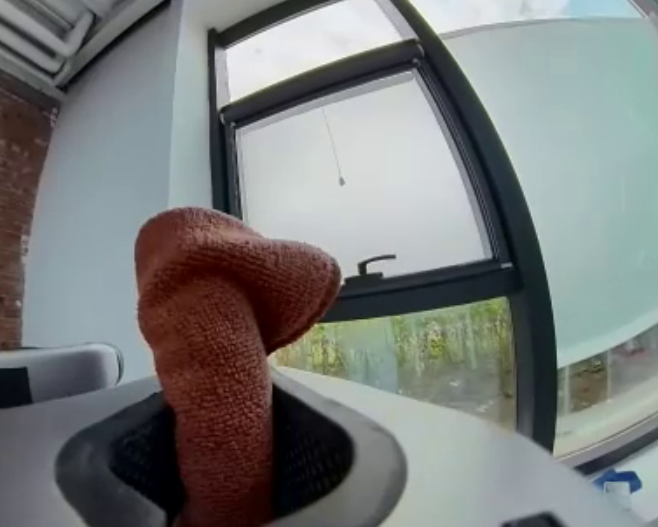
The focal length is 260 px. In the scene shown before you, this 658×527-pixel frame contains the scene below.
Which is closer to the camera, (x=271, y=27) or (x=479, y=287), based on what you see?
(x=479, y=287)

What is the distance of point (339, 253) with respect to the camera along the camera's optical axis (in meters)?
0.90

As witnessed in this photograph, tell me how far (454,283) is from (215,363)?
2.632 feet

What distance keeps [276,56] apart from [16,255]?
1716 mm

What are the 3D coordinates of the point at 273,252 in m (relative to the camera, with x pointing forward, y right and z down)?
(0.085, -0.018, -0.004)

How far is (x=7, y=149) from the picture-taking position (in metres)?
0.66

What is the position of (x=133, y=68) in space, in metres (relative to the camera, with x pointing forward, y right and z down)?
(0.795, -0.833, -0.907)

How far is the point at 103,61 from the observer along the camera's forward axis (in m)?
0.90

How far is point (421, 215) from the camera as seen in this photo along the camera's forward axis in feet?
2.86

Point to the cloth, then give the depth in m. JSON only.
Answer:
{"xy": [219, 316], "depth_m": 0.072}

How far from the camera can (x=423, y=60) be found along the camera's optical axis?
0.86 m

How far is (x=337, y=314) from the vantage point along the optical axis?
2.677ft

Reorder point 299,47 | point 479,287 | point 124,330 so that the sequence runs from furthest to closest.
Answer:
point 299,47
point 479,287
point 124,330

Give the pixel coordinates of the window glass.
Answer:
(358, 187)

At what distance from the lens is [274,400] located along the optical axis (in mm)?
86

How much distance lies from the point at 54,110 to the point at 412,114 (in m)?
2.07

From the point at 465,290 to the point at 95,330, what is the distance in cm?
113.0

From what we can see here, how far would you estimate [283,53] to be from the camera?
105.8 centimetres

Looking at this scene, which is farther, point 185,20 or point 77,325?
point 185,20
